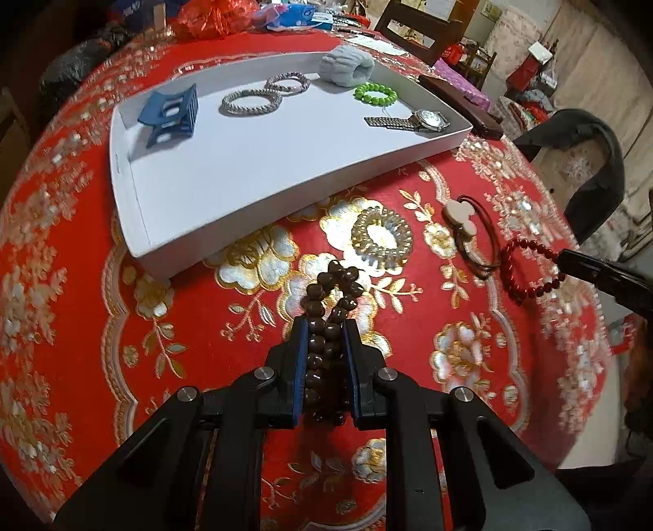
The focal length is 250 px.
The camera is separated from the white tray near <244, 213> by 121 millimeters.
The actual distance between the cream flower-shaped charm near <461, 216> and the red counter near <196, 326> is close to 207 millimeters.
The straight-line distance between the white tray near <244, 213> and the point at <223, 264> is 35 millimeters.
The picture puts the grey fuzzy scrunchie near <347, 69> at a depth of 222 millimeters.
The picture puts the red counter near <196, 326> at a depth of 120 millimeters.
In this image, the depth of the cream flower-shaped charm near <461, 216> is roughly 183 millimeters.
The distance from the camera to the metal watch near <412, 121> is 234 millimeters.
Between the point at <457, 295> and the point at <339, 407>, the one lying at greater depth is the point at <457, 295>.
